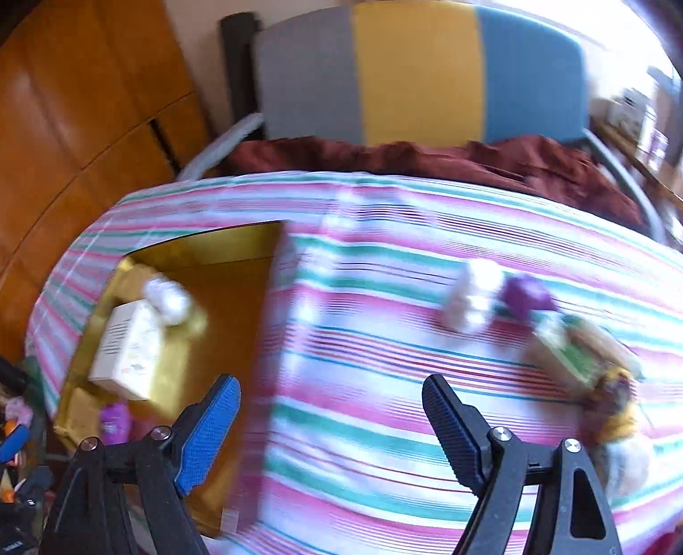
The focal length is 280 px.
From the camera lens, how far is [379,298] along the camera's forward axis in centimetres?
25.1

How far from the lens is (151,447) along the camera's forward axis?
0.055 meters

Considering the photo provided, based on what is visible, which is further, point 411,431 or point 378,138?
point 378,138

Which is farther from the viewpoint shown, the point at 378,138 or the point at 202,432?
the point at 378,138

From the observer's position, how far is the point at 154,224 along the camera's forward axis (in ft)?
1.466

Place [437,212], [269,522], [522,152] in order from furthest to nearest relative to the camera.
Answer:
[522,152], [437,212], [269,522]

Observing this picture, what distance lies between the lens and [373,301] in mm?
249

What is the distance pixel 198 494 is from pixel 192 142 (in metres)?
1.380

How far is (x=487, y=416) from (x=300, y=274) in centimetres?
22.1

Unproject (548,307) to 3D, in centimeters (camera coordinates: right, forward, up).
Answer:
(18.1, 19.1, -2.2)

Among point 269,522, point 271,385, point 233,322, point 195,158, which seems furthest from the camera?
point 195,158

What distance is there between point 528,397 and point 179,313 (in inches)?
13.53

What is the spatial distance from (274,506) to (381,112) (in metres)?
0.926

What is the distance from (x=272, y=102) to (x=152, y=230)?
0.658 meters

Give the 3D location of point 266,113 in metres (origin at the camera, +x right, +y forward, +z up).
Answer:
(-0.260, 0.845, 0.600)

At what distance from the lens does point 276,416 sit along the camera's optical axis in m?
0.195

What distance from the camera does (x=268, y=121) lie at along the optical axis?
2.842ft

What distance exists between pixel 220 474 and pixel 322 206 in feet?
1.066

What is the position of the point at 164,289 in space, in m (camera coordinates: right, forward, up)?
(-0.196, 0.260, -0.010)

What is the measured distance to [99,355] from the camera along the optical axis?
0.632 feet

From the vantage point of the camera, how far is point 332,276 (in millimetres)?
283

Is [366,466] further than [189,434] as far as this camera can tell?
Yes

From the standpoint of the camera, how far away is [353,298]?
25.6 centimetres
